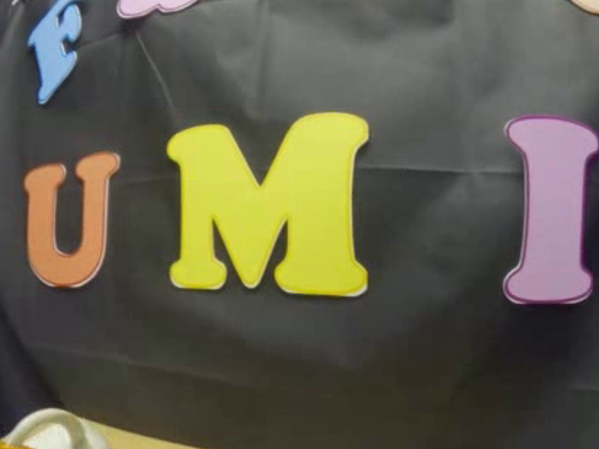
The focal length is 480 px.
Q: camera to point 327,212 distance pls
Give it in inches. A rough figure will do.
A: Point 327,212 sits about 29 inches away.
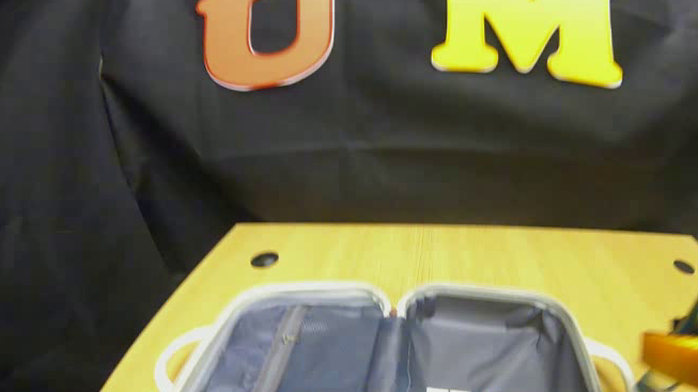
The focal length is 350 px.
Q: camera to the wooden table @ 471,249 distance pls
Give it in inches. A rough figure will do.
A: The wooden table @ 471,249 sits about 22 inches away.
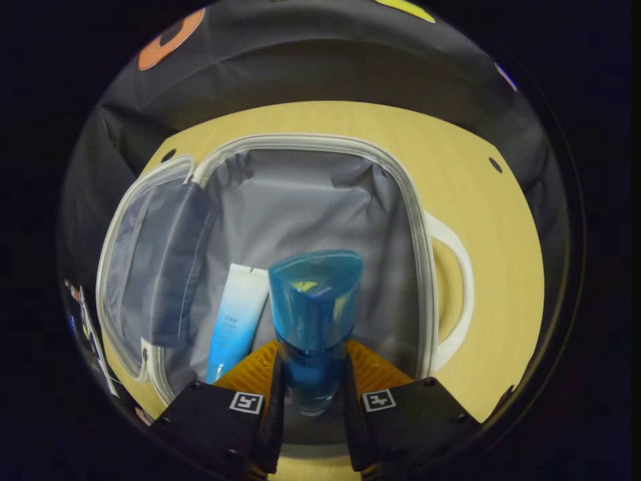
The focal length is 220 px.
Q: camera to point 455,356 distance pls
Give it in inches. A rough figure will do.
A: Point 455,356 sits about 8 inches away.
